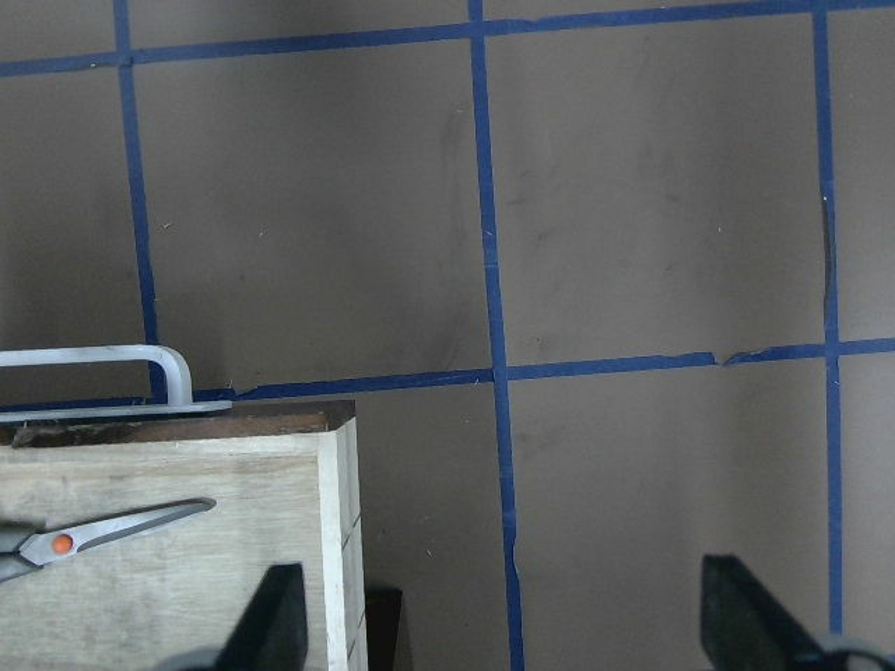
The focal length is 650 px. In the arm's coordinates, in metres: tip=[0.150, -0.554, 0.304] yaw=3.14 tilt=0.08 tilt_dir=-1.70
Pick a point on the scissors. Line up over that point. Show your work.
Scissors: at (30, 548)
Going straight down, the gripper lands at: (467, 409)
Offset right in the image ≈ -0.238 m
Offset up in the image ≈ -0.052 m
Image right, in the arm's axes = (cos(yaw), sin(yaw)) = (cos(3.14), sin(3.14)) = (-1.000, 0.002)
Image up, in the arm's axes = (-sin(yaw), cos(yaw)) = (-0.002, -1.000)
Move = offset right × image right + offset up × image up = -0.238 × (-1.000, 0.002) + (-0.052) × (-0.002, -1.000) = (0.238, 0.052) m
New position = tip + move = (0.150, -0.554) + (0.238, 0.052) = (0.388, -0.502) m
Length of the move = √(0.238² + 0.052²) = 0.244 m
Lined up before moving (within 0.02 m)? 0.244 ≥ 0.02, so no
